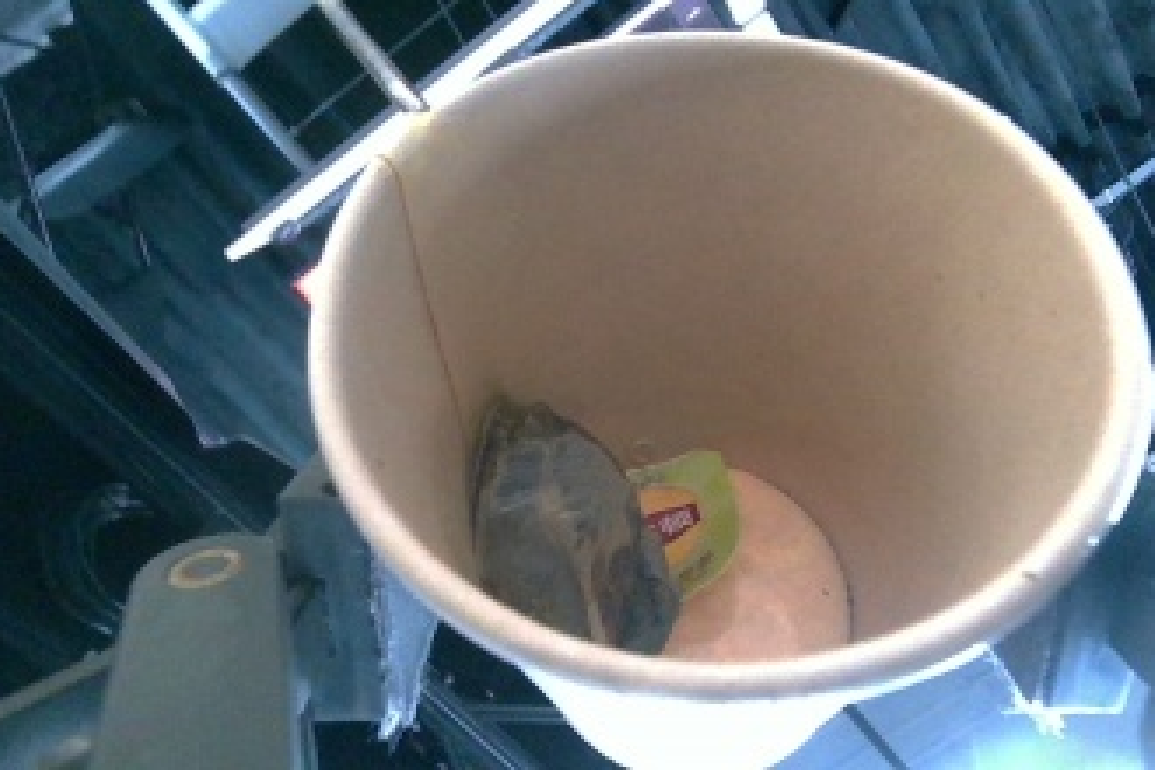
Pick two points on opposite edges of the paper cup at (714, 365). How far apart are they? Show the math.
True size ~ 6.8 cm
Edge pixels: (313, 382), (1146, 348)
Size in pixels = sqrt((1146 - 313)**2 + (382 - 348)**2) = 834 px
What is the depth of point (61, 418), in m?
1.123
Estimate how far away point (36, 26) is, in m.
1.790
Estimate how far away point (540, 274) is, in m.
0.106
